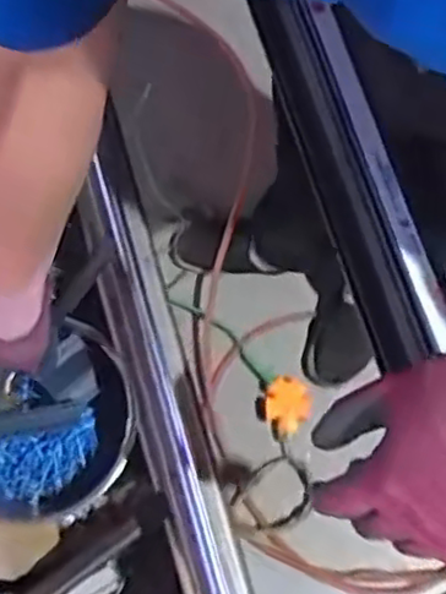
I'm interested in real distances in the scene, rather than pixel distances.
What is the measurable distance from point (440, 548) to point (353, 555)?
0.996 meters

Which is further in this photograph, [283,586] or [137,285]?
[283,586]

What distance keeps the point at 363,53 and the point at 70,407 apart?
0.492m

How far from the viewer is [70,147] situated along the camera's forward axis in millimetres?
562

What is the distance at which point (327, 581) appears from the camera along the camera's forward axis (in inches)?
54.65

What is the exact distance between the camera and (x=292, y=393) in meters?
1.485

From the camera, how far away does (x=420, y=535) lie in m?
0.461

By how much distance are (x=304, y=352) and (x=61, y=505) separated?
2.478ft

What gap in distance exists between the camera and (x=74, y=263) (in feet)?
2.880

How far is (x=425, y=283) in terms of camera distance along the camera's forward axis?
1.683ft

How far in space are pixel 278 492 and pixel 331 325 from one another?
327 millimetres

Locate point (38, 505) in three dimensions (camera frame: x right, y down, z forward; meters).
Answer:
(-0.202, 0.228, 0.859)

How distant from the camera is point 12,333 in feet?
2.272

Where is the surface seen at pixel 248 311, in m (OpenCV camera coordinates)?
(0.048, 0.029, 1.512)

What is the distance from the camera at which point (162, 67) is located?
155.7 centimetres

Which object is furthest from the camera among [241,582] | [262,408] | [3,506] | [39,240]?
[262,408]

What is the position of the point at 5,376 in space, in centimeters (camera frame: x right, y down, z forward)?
(-24.1, 8.8, 87.0)

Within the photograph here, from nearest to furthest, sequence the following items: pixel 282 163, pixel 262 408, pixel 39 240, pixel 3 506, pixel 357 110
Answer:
pixel 357 110 → pixel 39 240 → pixel 3 506 → pixel 282 163 → pixel 262 408

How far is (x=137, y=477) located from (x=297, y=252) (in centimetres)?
62.2

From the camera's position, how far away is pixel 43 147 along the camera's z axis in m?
0.540

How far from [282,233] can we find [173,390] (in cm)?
69.8

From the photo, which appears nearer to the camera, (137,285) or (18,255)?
(18,255)

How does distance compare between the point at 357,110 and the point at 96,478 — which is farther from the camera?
the point at 96,478
